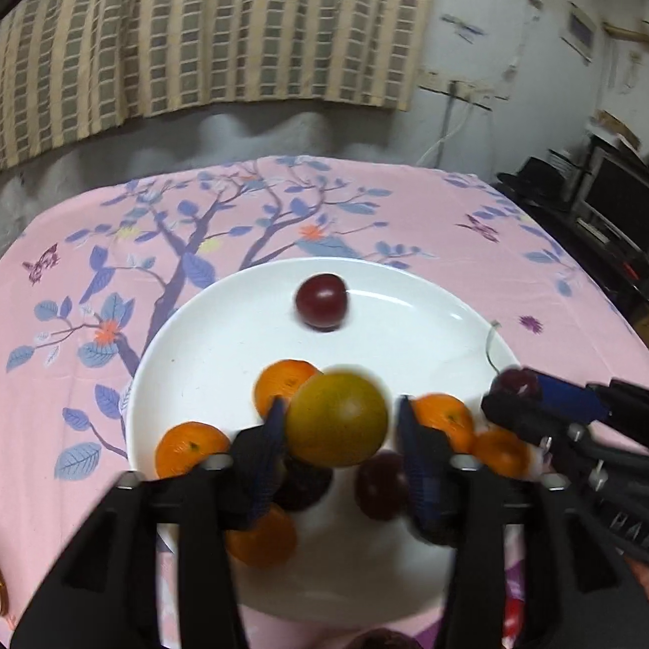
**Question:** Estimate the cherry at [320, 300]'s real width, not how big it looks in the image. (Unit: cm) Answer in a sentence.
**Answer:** I'd put it at 3.8 cm.

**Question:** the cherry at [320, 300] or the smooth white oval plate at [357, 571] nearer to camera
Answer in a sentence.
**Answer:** The smooth white oval plate sits closer.

